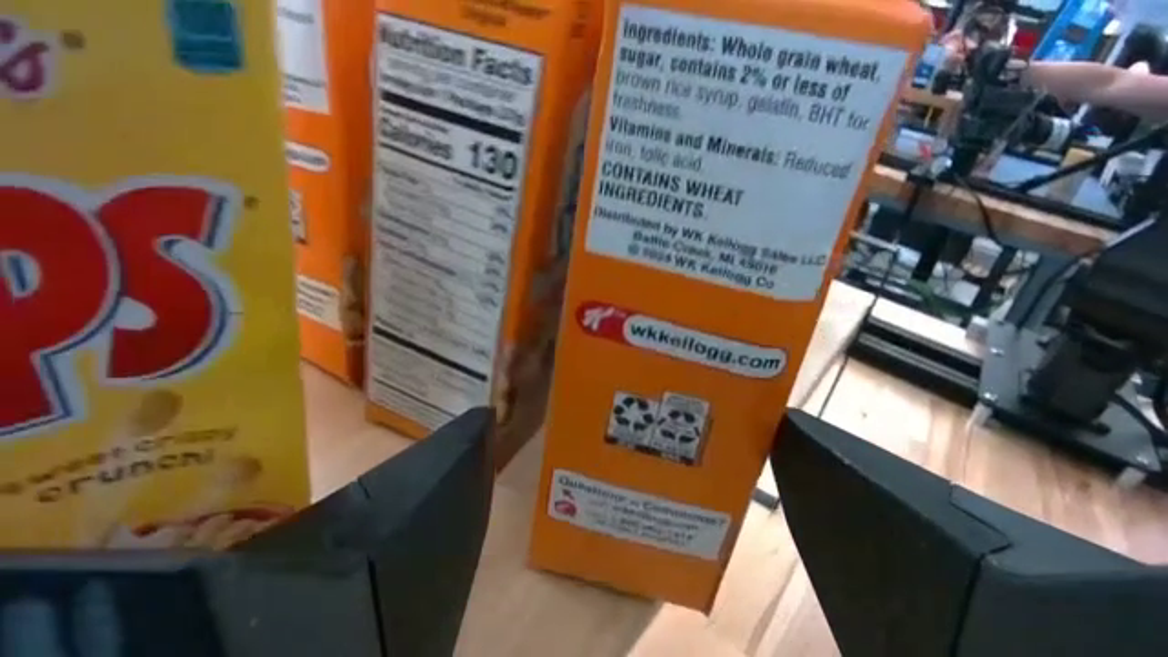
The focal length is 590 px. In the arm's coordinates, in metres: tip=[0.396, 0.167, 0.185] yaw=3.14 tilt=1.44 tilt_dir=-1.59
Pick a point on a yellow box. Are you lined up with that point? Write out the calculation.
Yellow box: at (126, 274)
Going straight down, the gripper lands at: (629, 484)
Offset right in the picture ≈ -0.067 m
Offset up in the picture ≈ -0.029 m (measured parallel to the ground, though from here the point appears above the landing spot)
Picture right, in the arm's axes = (cos(yaw), sin(yaw)) = (cos(3.14), sin(3.14)) = (-1.000, 0.002)
Picture up, in the arm's axes = (-sin(yaw), cos(yaw)) = (-0.002, -1.000)
Move = offset right · picture right + offset up · picture up = -0.067 · (-1.000, 0.002) + (-0.029) · (-0.002, -1.000) = (0.067, 0.029) m
New position = tip + move = (0.396, 0.167) + (0.067, 0.029) = (0.463, 0.196) m
Distance to move = √(0.067² + 0.029²) = 0.073 m
Lined up (within 0.02 m)? 0.073 ≥ 0.02, so no
